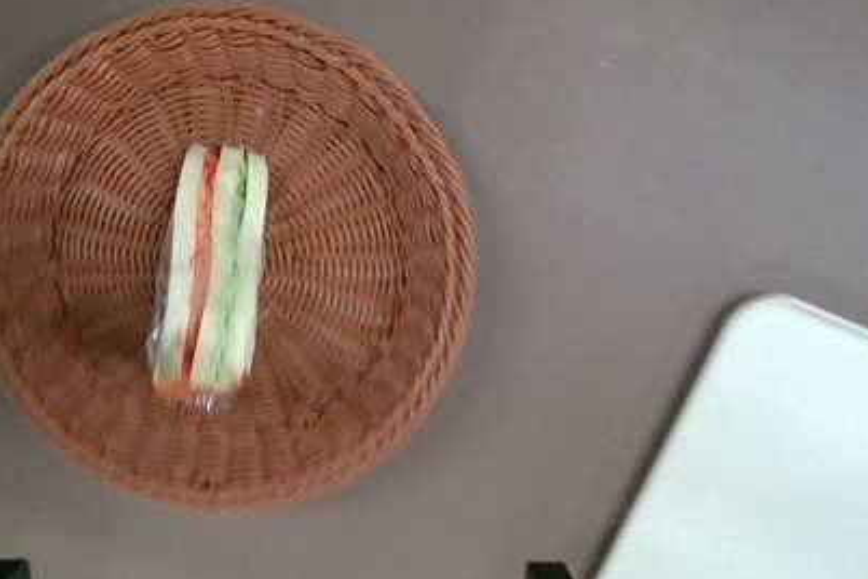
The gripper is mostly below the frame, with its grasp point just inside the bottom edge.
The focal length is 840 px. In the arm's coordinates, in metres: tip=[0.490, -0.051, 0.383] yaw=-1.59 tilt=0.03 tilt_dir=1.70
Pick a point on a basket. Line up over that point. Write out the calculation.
Basket: pixel (342, 251)
Where the gripper would land: (338, 290)
Offset right in the image ≈ 0.003 m
Offset up in the image ≈ 0.024 m
Image right, in the arm's axes = (cos(yaw), sin(yaw)) = (cos(-1.59), sin(-1.59)) = (-0.019, -1.000)
Image up, in the arm's axes = (-sin(yaw), cos(yaw)) = (1.000, -0.019)
Move = offset right · image right + offset up · image up = 0.003 · (-0.019, -1.000) + 0.024 · (1.000, -0.019) = (0.024, -0.003) m
Goal = tip + move = (0.490, -0.051) + (0.024, -0.003) = (0.514, -0.054) m
Length of the move = √(0.024² + (-0.003)²) = 0.024 m
Lined up before the move (within 0.02 m)? 0.024 ≥ 0.02, so no
